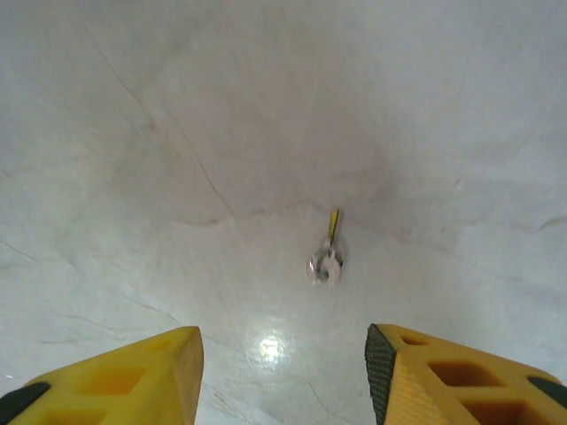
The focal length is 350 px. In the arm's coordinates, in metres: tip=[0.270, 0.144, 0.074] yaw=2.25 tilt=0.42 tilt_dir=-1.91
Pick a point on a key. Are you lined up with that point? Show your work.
Key: pixel (327, 258)
Going straight down, the gripper lands at: (317, 277)
Gap right in the image ≈ 0.005 m
Gap up in the image ≈ 0.009 m
Image right, in the arm's axes = (cos(yaw), sin(yaw)) = (cos(2.25), sin(2.25)) = (-0.628, 0.778)
Image up, in the arm's axes = (-sin(yaw), cos(yaw)) = (-0.778, -0.628)
Move = gap right · image right + gap up · image up = 0.005 · (-0.628, 0.778) + 0.009 · (-0.778, -0.628) = (-0.010, -0.002) m
Target = tip + move = (0.270, 0.144) + (-0.010, -0.002) = (0.260, 0.142) m
Distance to move = √((-0.010)² + (-0.002)²) = 0.010 m
Lined up (within 0.02 m)? 0.010 < 0.02, so yes
